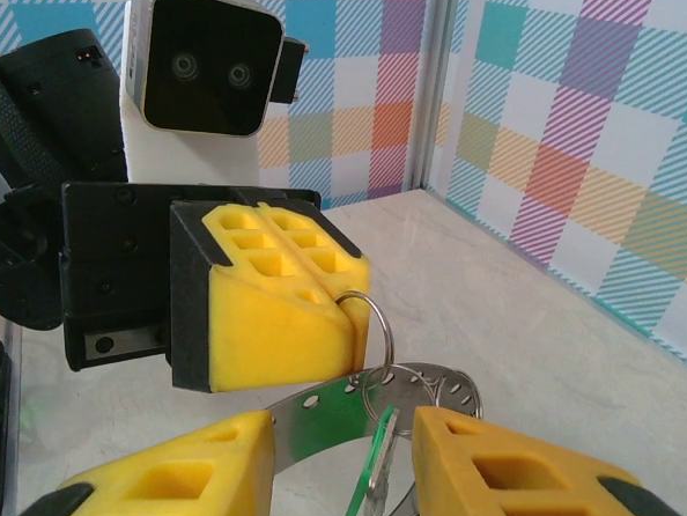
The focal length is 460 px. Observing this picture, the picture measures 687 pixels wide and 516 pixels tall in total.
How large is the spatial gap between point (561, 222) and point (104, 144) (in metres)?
0.676

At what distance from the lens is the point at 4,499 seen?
0.388 meters

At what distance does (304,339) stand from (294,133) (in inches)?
28.75

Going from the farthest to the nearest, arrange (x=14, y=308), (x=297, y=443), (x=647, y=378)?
(x=647, y=378), (x=14, y=308), (x=297, y=443)

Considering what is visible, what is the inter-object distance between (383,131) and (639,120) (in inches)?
17.18

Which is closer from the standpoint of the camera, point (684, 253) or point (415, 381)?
point (415, 381)

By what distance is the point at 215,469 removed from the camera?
0.223 feet

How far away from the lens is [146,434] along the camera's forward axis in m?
0.446

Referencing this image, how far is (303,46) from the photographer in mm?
165

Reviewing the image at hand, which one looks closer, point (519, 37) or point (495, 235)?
point (519, 37)

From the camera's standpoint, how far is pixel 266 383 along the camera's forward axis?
0.371 ft

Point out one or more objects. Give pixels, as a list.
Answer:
- green tag (359, 495)
- keyring (385, 436)

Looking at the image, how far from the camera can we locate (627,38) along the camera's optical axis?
1.856 feet

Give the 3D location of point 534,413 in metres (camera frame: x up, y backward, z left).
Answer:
(-0.169, -0.490, -0.207)

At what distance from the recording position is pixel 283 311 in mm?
108

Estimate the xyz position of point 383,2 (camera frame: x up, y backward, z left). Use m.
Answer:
(0.420, -0.749, -0.065)

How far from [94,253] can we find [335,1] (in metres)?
0.699

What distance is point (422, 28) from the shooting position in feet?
2.657
